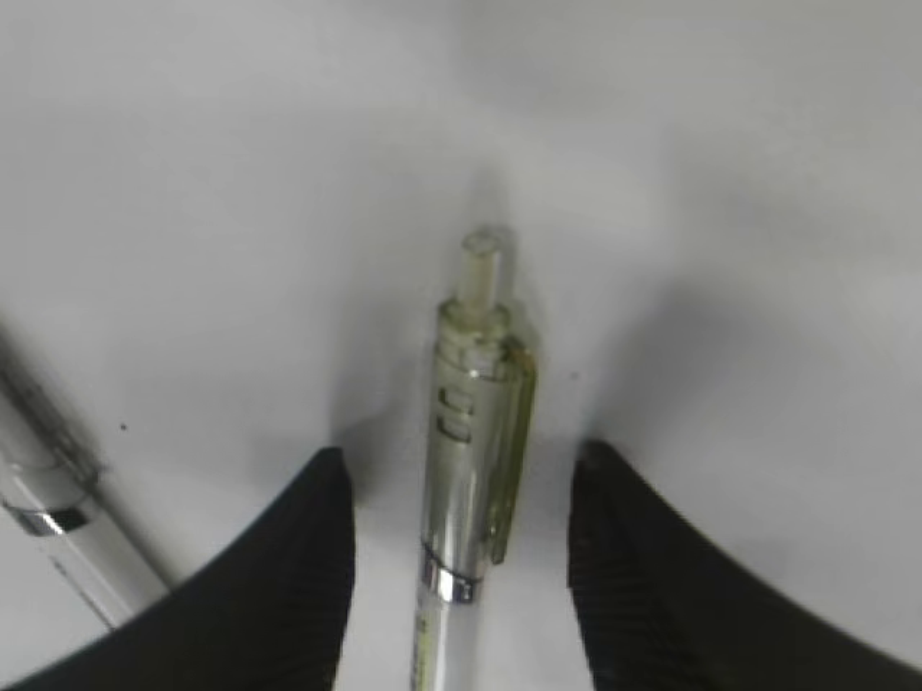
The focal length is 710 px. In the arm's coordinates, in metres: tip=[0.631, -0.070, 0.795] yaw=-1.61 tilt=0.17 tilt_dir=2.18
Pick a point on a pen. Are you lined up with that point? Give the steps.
Pen: at (484, 373)
Spot straight below the gripper: (457, 466)
Error right in the image ≈ 0.005 m
Error up in the image ≈ 0.024 m
Image right, in the arm's axes = (cos(yaw), sin(yaw)) = (cos(-1.61), sin(-1.61)) = (-0.039, -0.999)
Image up, in the arm's axes = (-sin(yaw), cos(yaw)) = (0.999, -0.039)
Move = error right × image right + error up × image up = 0.005 × (-0.039, -0.999) + 0.024 × (0.999, -0.039) = (0.024, -0.006) m
New position = tip + move = (0.631, -0.070) + (0.024, -0.006) = (0.655, -0.076) m
Distance to move = √(0.024² + (-0.006)²) = 0.025 m
Lined up (within 0.02 m)? 0.025 ≥ 0.02, so no
